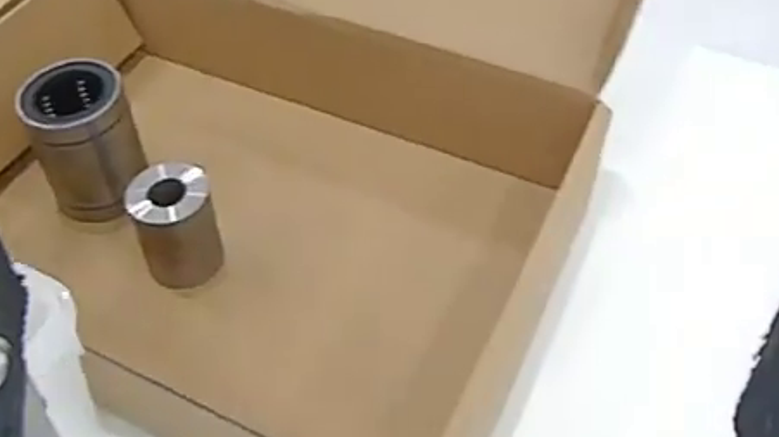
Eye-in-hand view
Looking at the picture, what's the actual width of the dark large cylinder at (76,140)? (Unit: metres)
I'd put it at 0.047 metres.

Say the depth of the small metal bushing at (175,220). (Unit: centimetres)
Depth: 37.3 centimetres.

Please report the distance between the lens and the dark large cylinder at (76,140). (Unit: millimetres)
Looks like 392 millimetres.

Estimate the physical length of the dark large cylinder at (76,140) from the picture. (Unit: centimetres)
around 8.3 centimetres

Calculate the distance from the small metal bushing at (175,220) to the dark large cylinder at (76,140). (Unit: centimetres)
About 6.6 centimetres, straight-line.

